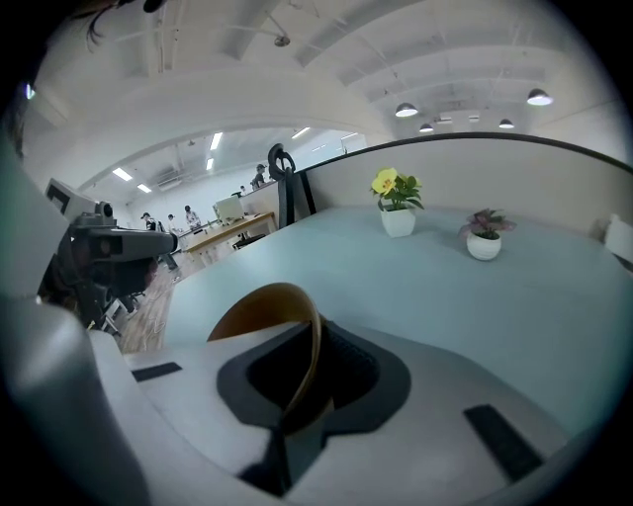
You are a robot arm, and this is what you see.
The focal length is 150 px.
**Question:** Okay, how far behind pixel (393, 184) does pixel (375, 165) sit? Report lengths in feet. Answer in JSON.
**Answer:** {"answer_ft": 1}

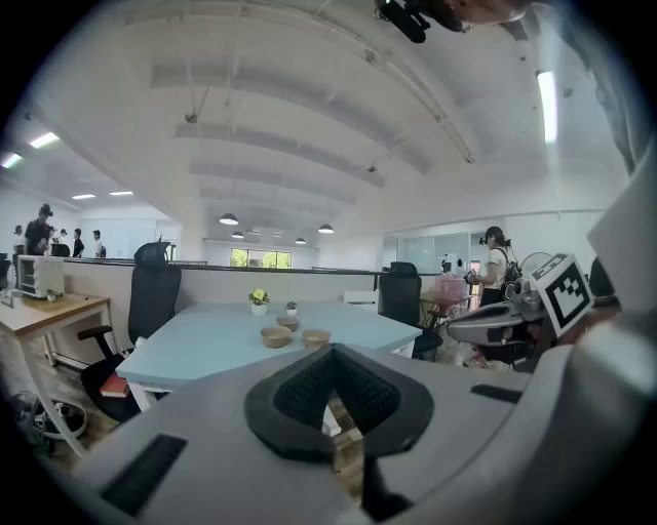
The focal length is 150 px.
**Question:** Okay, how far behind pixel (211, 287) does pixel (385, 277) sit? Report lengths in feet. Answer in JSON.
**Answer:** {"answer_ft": 2}

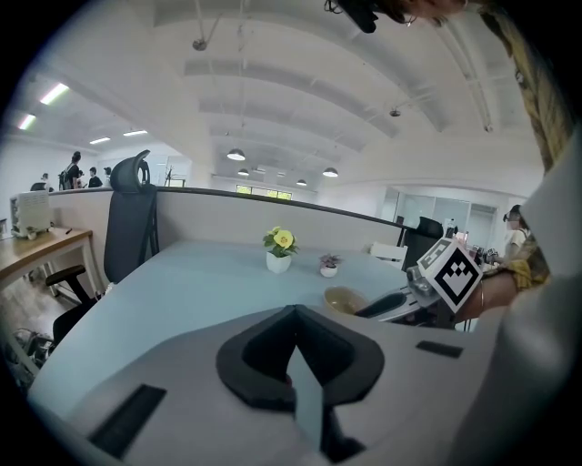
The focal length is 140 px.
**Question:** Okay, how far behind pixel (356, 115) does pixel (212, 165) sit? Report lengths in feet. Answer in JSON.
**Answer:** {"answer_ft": 7}

